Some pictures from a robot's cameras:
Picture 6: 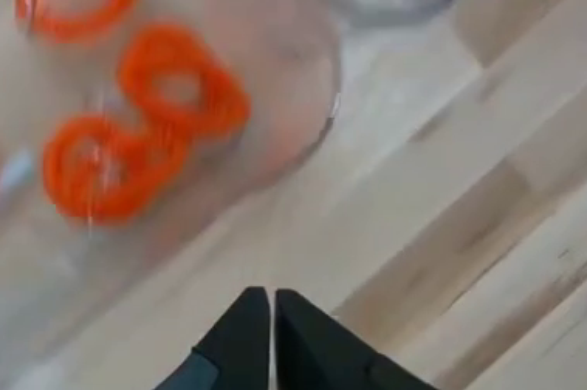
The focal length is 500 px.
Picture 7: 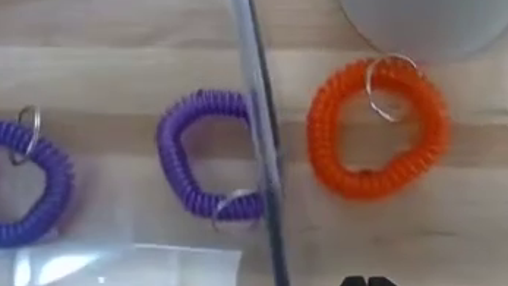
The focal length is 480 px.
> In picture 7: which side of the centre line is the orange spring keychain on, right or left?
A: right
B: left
A
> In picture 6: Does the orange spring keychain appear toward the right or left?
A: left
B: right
A
